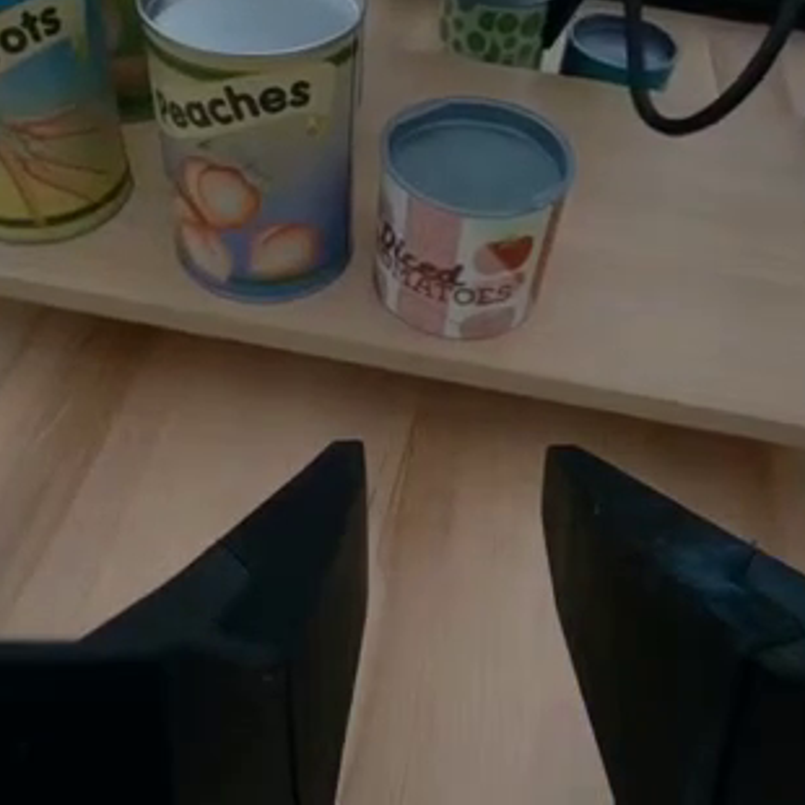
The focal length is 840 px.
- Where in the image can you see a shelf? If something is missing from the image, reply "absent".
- x=699, y=289
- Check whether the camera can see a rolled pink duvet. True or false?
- false
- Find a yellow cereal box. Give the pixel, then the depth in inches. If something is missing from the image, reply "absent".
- absent
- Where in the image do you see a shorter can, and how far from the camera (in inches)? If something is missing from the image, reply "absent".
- x=466, y=214, 10.0 inches
